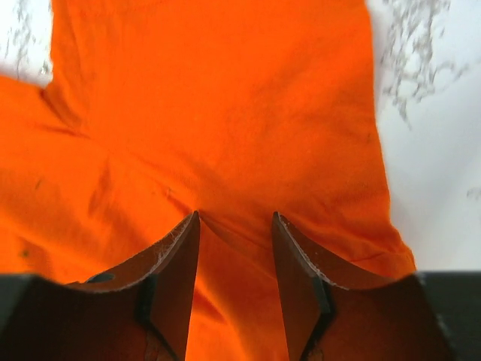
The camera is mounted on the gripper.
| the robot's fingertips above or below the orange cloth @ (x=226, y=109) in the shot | below |
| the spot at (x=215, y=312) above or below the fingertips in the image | below |
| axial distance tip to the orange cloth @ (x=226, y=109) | 0.047 meters |
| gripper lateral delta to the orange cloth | 0.004 meters left |
